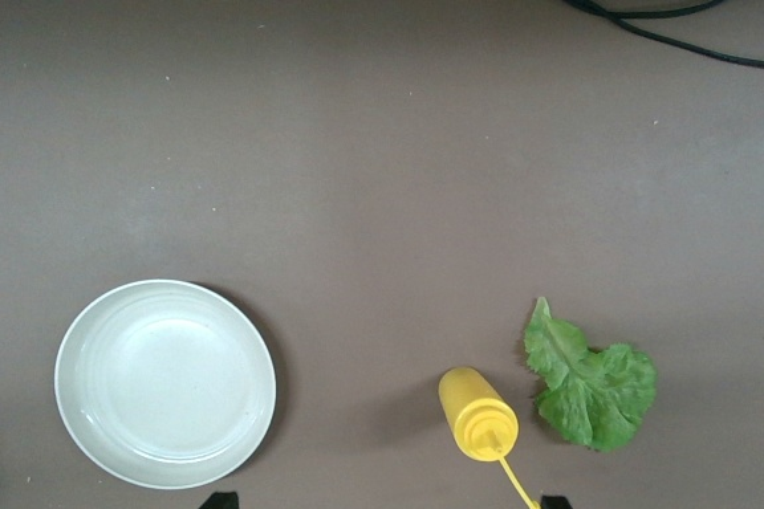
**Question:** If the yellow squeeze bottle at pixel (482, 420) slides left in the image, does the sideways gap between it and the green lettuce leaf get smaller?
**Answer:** no

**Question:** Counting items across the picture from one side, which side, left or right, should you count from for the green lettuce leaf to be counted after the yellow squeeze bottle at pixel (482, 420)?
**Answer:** left

